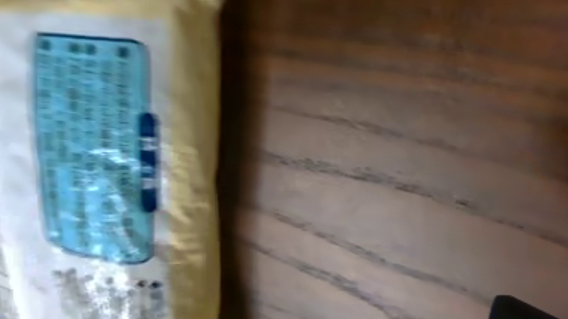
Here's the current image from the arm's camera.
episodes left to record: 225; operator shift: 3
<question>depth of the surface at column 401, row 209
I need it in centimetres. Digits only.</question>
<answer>13.8</answer>
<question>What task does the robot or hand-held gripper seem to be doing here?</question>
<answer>Possibly reaching for or moving near a package</answer>
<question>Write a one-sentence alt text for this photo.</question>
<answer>A blurry close-up of a shiny yellow and white package with a blue printed panel, lying on a brown wood-grain surface.</answer>
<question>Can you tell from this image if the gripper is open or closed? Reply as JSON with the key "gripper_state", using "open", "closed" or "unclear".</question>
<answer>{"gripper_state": "unclear"}</answer>
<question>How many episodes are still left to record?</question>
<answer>225 episodes</answer>
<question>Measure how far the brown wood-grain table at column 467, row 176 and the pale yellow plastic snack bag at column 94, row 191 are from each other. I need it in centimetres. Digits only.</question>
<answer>9.6</answer>
